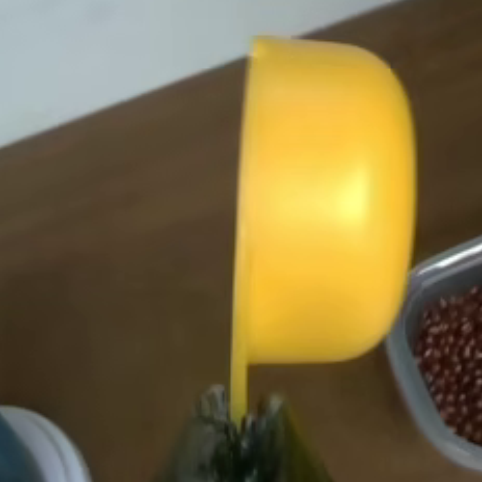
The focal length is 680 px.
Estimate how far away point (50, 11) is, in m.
0.536
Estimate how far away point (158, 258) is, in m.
0.512
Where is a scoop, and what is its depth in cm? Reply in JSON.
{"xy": [325, 235], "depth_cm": 10.1}
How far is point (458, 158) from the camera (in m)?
0.497
